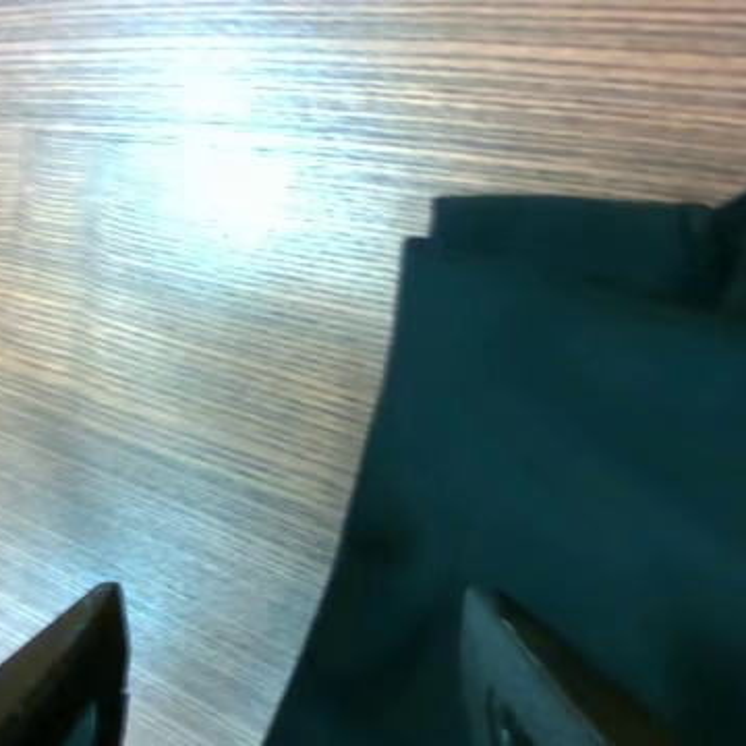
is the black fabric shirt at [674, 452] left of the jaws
No
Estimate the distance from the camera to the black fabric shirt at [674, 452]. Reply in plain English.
The depth of the black fabric shirt at [674, 452] is 15.7 centimeters.
